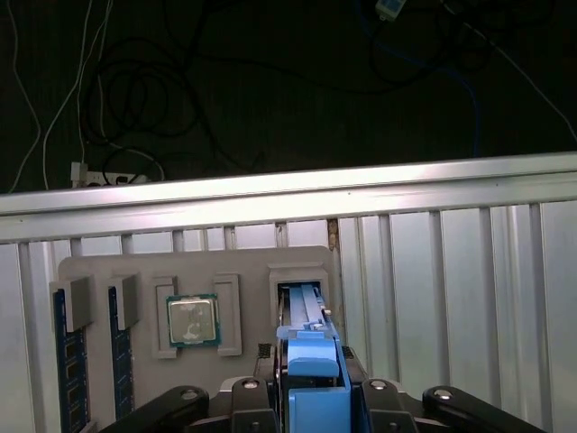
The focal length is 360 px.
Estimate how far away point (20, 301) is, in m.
0.27
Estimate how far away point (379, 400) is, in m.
0.10
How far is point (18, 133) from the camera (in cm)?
109.8
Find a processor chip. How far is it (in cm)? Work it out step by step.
Location: (193, 317)
Edge pixels: (191, 296), (195, 345)
Apparent size = sqrt((195 - 191)^2 + (345 - 296)^2) = 49 px
Actual size ≈ 3.5 cm
Distance from the camera = focal length * actual size / apparent size = 360 * 3.5 / 49 = 25.7 cm
